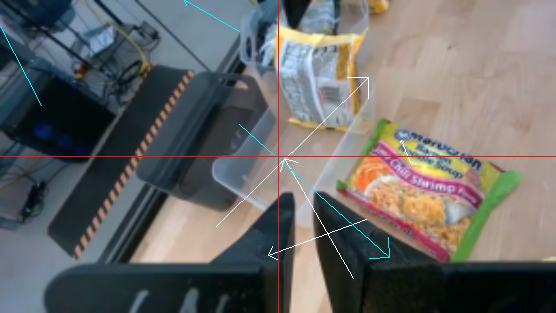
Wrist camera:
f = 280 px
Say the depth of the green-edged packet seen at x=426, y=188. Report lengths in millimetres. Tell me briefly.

Roughly 286 mm from the viewpoint.

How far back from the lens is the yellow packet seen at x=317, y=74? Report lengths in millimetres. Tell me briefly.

About 320 mm.

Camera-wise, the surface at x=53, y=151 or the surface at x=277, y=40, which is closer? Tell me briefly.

The surface at x=277, y=40 is closer.

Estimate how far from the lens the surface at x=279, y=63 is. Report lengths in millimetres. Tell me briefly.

350 mm or so.

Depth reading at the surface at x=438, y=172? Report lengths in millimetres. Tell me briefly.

Its depth is about 289 mm.

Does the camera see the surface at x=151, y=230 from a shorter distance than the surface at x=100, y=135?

Yes

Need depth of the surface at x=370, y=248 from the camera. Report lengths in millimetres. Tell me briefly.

The depth is 64 mm.

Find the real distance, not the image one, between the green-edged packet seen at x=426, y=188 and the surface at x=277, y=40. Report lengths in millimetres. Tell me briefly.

Somewhere around 241 mm.

